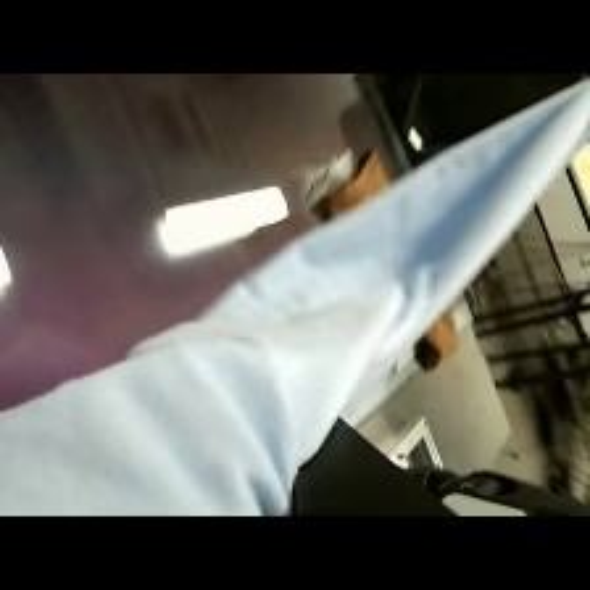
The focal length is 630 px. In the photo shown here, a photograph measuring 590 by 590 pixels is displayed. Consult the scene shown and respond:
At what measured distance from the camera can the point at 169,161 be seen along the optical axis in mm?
678

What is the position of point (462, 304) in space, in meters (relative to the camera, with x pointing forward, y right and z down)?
(1.135, 0.336, -0.002)

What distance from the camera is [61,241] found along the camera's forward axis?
1.796ft

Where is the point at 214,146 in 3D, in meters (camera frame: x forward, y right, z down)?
(0.742, -0.071, -0.187)

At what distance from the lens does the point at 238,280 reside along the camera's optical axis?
2.336 feet

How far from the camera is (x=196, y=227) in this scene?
68.2 cm

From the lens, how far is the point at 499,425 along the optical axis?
1166 mm

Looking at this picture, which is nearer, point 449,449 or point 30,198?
point 30,198

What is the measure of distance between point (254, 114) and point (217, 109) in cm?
7.1

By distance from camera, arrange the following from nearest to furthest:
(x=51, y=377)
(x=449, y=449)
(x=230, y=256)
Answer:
(x=51, y=377), (x=230, y=256), (x=449, y=449)

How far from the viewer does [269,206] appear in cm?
79.3

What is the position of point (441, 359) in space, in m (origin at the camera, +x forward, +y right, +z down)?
(0.955, 0.251, 0.082)

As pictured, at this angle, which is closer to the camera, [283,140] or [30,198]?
[30,198]

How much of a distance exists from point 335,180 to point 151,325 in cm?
44.0

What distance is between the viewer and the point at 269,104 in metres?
0.85

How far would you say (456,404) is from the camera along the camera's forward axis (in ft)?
3.46

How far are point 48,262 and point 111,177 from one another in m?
0.12

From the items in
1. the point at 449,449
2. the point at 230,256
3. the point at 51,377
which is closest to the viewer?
the point at 51,377

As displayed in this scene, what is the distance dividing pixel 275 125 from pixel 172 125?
7.73 inches

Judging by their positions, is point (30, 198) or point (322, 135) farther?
point (322, 135)

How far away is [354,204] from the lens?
0.87 meters

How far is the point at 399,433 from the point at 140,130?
536 mm

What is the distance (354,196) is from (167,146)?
29.7 centimetres
